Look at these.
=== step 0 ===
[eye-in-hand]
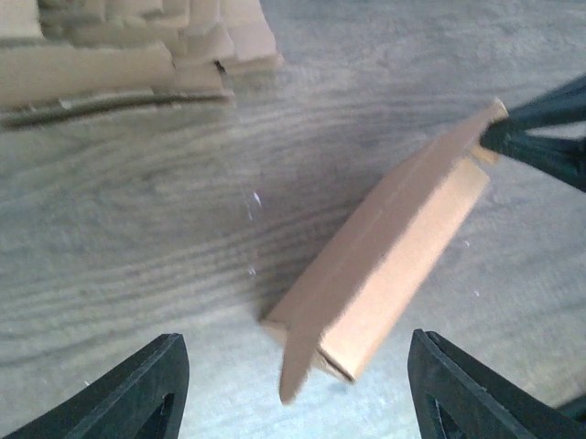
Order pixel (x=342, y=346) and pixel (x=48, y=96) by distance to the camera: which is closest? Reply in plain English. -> Looking at pixel (x=342, y=346) and pixel (x=48, y=96), the camera sits closer to pixel (x=342, y=346).
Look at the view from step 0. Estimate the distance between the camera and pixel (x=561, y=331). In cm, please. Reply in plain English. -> Looking through the camera, pixel (x=561, y=331) is about 35.8cm away.
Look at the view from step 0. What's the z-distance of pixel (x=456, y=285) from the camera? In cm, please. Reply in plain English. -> Pixel (x=456, y=285) is at a depth of 34.2cm.
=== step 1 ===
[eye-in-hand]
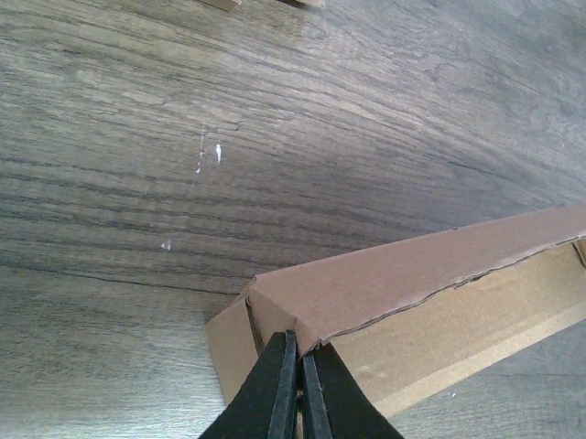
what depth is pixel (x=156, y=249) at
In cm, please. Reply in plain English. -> Looking through the camera, pixel (x=156, y=249) is about 19.2cm away.
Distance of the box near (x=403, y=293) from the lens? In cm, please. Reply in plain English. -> The box near (x=403, y=293) appears at a camera distance of 10.2cm.
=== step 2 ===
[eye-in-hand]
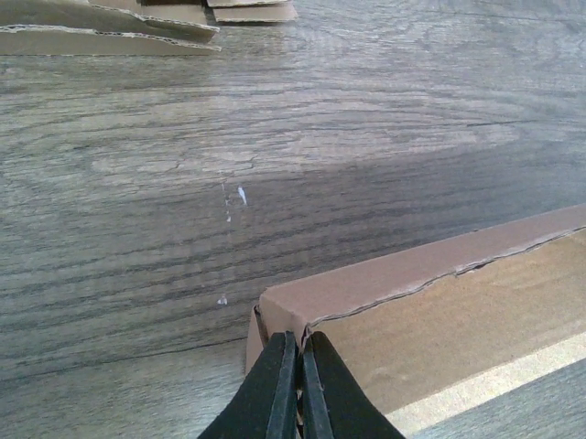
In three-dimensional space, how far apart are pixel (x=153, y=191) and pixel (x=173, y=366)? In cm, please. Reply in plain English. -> A string stretched from pixel (x=153, y=191) to pixel (x=173, y=366) would measure 9.6cm.
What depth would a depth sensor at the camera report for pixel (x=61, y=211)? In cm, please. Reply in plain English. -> From the lens, pixel (x=61, y=211) is about 19.0cm away.
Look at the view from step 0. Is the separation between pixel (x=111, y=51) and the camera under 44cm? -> Yes
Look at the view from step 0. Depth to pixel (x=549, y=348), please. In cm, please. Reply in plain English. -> The distance from the camera to pixel (x=549, y=348) is 35.0cm.
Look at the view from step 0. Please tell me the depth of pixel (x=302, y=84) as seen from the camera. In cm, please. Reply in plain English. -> The camera sees pixel (x=302, y=84) at a depth of 35.4cm.
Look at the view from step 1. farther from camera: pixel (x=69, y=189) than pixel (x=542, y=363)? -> No
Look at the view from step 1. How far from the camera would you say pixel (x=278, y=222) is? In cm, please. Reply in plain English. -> The scene depth at pixel (x=278, y=222) is 22.4cm.
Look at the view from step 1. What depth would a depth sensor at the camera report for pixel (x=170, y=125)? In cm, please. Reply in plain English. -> The scene depth at pixel (x=170, y=125) is 20.9cm.
